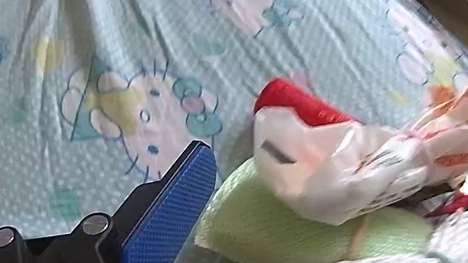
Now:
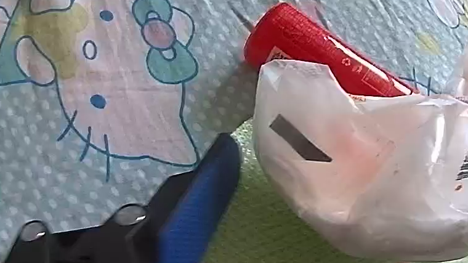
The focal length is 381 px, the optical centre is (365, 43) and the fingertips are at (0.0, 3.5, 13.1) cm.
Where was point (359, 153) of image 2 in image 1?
[311, 157]
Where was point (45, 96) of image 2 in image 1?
[115, 146]
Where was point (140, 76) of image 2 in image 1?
[182, 132]
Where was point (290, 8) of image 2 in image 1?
[283, 80]
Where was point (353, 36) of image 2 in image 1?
[335, 98]
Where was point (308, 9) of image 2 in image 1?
[300, 81]
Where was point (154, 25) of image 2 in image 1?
[189, 99]
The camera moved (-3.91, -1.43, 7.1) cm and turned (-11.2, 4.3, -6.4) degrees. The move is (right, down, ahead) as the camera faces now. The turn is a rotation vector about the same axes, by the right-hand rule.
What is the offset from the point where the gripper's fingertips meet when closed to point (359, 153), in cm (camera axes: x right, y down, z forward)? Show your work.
In image 1: (311, 157)
Lens distortion: small
With the camera's turn undone = (311, 157) rotated by (11.2, -4.3, 6.4) degrees = (276, 73)
Parallax in x = 276 - 359 = -83 px
Pixels from centre = 276 - 365 = -89 px
Depth = (focal length * move right - pixels from centre * move ahead) / parallax = (381 * (-3.91) - (-89) * 7.1) / (-83) = (-1489.71 - (-631.9)) / (-83) = -857.81 / (-83) = 10.3 cm
Right of the camera = (x - centre x) * depth / focal length = (359 - 365) * 10.3 / 381 = -0.2 cm
Down from the camera = (y - centre y) * depth / focal length = (153 - 43) * 10.3 / 381 = 3.0 cm
Offset = (right, down, depth) - fingertips = (-0.2, 3.0, 10.3) - (0.0, 3.5, 13.1) = (-0.2, -0.5, -2.8) cm
Between the fingers? maybe
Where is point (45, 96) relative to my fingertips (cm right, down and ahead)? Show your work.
In image 1: (115, 146)
Lens distortion: too large to triangulate
Estimated depth ~ 11.8 cm
Right of the camera ~ -13.6 cm
Down from the camera ~ 2.3 cm
Offset = (right, down, depth) - fingertips = (-13.6, 2.3, 11.8) - (0.0, 3.5, 13.1) = (-13.6, -1.2, -1.3) cm
Between the fingers? no
